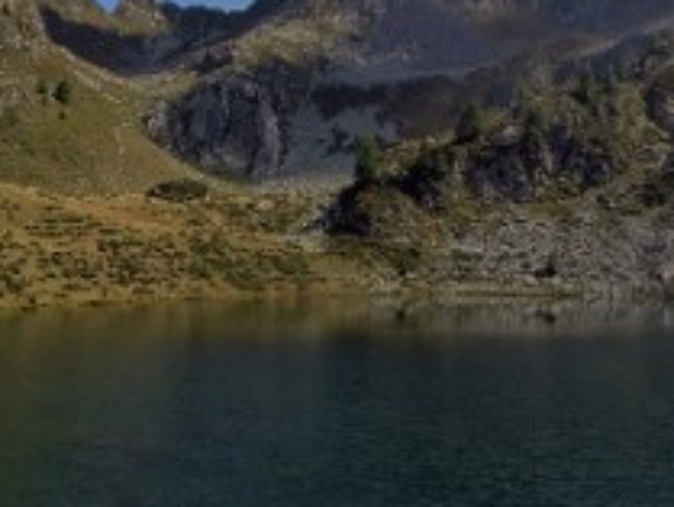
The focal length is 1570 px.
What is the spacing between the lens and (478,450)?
77480mm

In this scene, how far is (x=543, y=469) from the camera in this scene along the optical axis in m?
70.4

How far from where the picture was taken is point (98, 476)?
70422 millimetres

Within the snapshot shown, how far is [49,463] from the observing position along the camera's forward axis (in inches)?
2909
